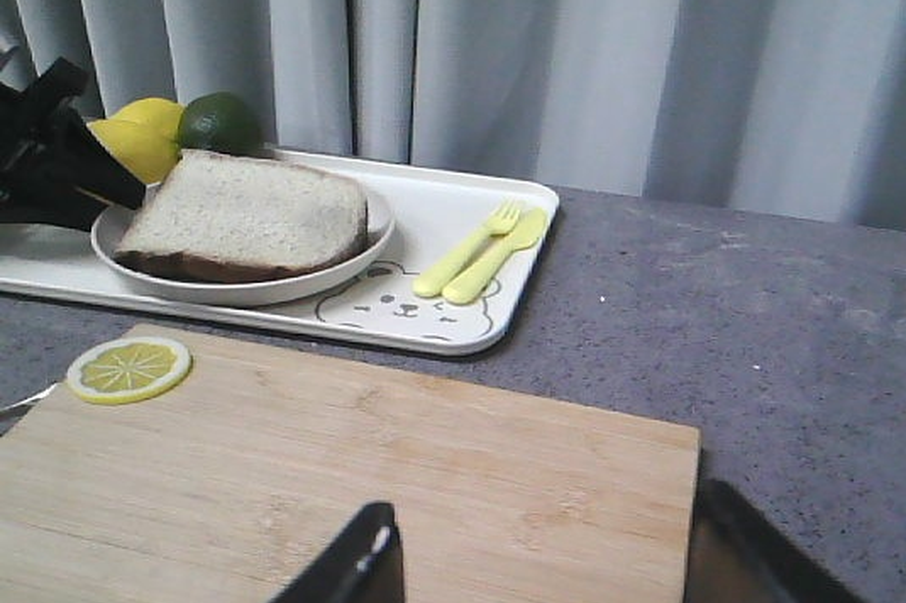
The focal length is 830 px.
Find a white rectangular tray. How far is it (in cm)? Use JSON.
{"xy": [46, 261], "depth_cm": 55.8}
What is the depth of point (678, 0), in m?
0.666
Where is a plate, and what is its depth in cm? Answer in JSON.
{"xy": [114, 219], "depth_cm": 56.3}
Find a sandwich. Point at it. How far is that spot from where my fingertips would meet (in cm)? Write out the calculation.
Where the fingertips would meet: at (558, 554), depth ≈ 11.7 cm
Sandwich: at (231, 219), depth ≈ 53.1 cm
Forward = object depth - fingertip depth = 53.1 - 11.7 = 41.4 cm
Right of the fingertips ≈ -19.7 cm
Down from the fingertips ≈ -10.0 cm
Distance = sqrt(forward^2 + right^2 + down^2) = sqrt(41.4^2 + (-19.7)^2 + (-10.0)^2) = 46.9 cm
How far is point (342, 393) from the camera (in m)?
0.437
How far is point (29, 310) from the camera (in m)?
0.515
